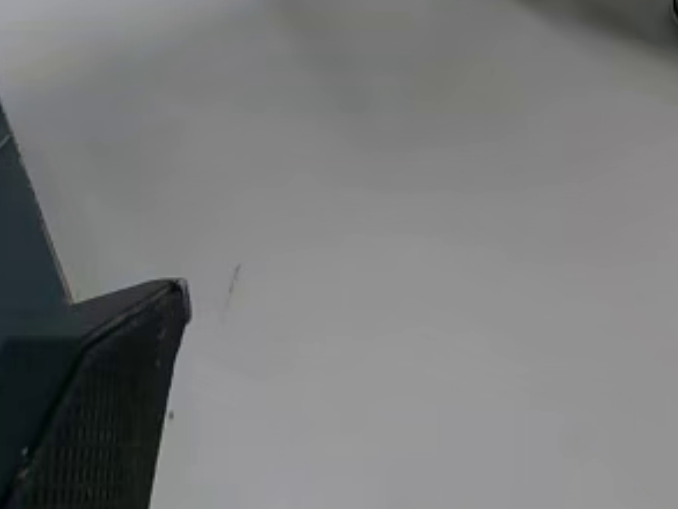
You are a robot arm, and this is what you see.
- delta depth the spot at pixel (179, 144) vs the spot at pixel (281, 301)?
- 4.8 cm farther.
- Give an estimate of the distance between the spot at pixel (179, 144) and the spot at pixel (443, 102).
- 8.8 cm or so.
- The spot at pixel (443, 102) is how far from the camera?
- The spot at pixel (443, 102) sits about 28.9 cm away.
- Hey, which is nearer the camera, the spot at pixel (207, 251) or the spot at pixel (54, 100)?
- Should be the spot at pixel (207, 251).
- Tell me the distance from the viewpoint to the spot at pixel (373, 70).
- 30.5 cm or so.
- How far away from the viewer does the spot at pixel (40, 186) sit?
- That's 30.9 cm.
